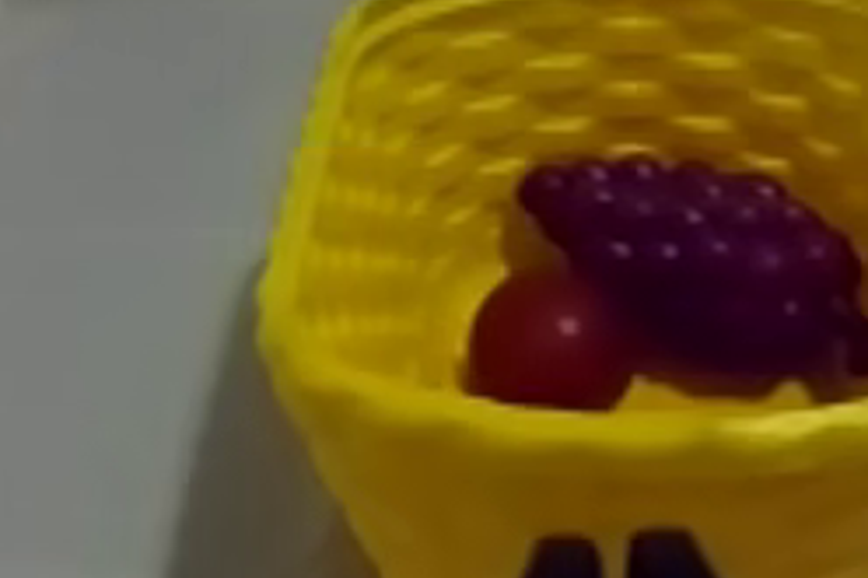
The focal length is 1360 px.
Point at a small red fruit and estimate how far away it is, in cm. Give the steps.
Location: (551, 355)
Opposite edges: (470, 330), (630, 348)
Size in the image = √((630 - 470)² + (348 - 330)²) = 161 px
Real size ≈ 4.7 cm
Distance from the camera = focal length · real size / size in the image = 1360 · 4.7 / 161 = 39.7 cm
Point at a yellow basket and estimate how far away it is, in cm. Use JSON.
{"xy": [740, 61], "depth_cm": 44.6}
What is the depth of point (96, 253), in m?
0.51
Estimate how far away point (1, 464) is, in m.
0.42
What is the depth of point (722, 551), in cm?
26.8
